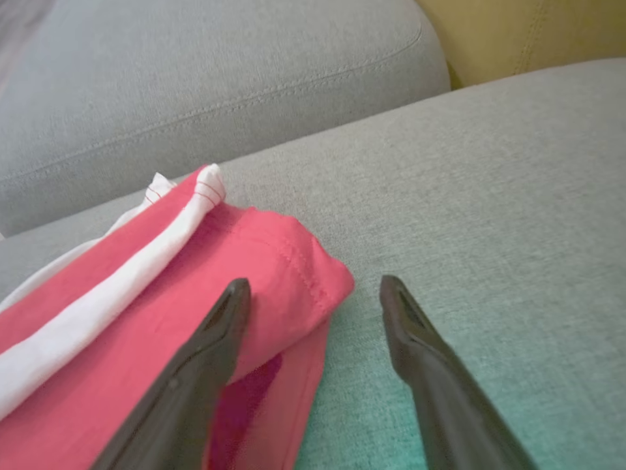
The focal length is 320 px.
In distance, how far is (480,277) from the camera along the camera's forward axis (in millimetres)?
138

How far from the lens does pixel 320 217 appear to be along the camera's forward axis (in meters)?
0.17

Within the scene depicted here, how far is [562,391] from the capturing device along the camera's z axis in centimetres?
10.8

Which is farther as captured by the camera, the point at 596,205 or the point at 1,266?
the point at 1,266

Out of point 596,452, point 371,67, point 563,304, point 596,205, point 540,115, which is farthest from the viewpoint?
point 371,67

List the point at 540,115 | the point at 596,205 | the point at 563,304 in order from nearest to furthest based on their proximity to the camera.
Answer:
1. the point at 563,304
2. the point at 596,205
3. the point at 540,115

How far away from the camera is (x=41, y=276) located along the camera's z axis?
0.16 meters

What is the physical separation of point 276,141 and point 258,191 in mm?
148

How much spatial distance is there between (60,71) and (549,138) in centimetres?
47.1

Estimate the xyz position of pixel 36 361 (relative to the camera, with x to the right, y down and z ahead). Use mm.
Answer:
(-112, 51, 121)

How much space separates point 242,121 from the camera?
0.32 metres

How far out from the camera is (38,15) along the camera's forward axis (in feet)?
5.43

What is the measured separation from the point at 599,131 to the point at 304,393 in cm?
21.1

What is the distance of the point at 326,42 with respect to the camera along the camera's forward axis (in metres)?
0.32

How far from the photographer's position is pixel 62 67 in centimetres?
36.5

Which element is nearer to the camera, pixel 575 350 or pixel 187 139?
pixel 575 350

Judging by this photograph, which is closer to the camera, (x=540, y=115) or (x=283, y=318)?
(x=283, y=318)

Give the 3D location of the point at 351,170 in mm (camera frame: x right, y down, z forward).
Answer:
(23, -38, 192)

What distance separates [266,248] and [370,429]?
3.11 inches

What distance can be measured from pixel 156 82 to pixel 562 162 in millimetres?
343

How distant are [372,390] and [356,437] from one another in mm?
17

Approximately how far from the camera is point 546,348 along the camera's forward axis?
11.7cm

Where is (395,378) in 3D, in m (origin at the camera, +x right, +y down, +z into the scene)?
(0.032, 0.055, 0.119)
